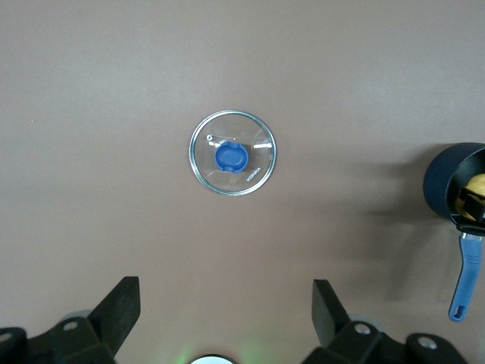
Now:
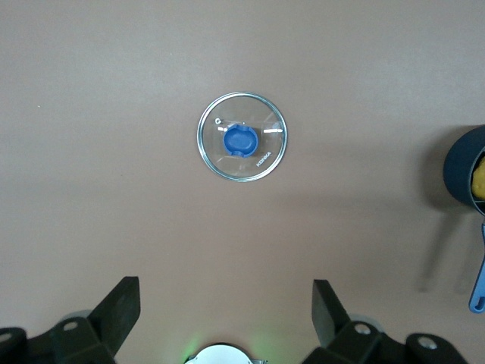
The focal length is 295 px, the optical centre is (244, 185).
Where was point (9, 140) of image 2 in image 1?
[1, 154]
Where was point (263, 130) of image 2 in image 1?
[253, 146]
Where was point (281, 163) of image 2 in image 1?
[270, 178]
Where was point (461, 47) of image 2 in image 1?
[436, 71]
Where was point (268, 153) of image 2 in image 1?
[258, 168]
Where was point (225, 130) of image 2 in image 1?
[216, 145]
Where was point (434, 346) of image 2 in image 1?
on the gripper
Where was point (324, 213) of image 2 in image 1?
[312, 226]
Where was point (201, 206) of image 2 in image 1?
[193, 219]
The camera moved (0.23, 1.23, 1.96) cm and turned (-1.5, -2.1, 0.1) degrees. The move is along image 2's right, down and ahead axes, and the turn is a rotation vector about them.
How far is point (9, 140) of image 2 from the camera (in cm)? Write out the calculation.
Match in image 1: (1, 154)
Lens distortion: small
Corrected for the turn = (1, 154) rotated by (1.5, 2.1, -0.1) degrees = (18, 148)
Shift in x = 18 - 9 = 9 px, too small to triangulate
Estimated depth ≈ 59.3 cm
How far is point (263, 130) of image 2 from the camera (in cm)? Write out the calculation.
Match in image 1: (253, 146)
Lens distortion: small
Corrected for the turn = (253, 146) rotated by (1.5, 2.1, -0.1) degrees = (264, 138)
Shift in y = 138 - 130 = 8 px, too small to triangulate
Estimated depth ≈ 56.2 cm
